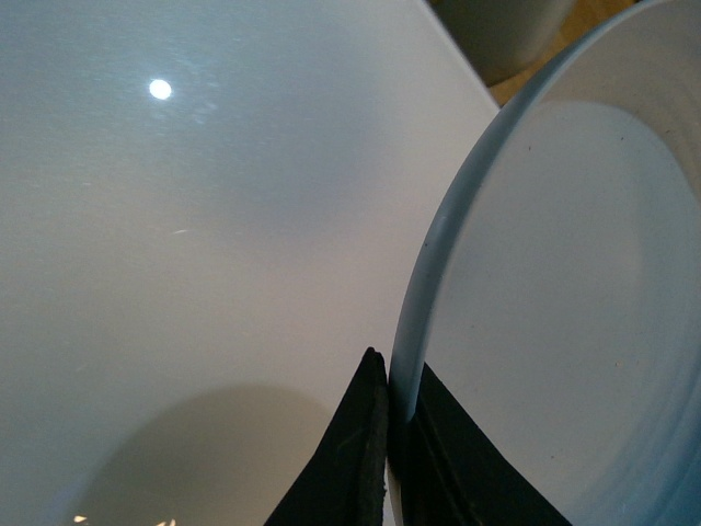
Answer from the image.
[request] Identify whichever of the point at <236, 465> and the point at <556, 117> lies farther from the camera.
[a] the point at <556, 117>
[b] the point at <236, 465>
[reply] [b]
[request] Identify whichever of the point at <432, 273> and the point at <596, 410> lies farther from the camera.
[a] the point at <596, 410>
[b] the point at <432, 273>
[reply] [a]
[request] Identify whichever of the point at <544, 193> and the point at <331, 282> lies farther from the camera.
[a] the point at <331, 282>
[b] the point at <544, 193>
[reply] [a]
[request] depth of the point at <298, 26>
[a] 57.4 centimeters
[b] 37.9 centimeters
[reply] [b]
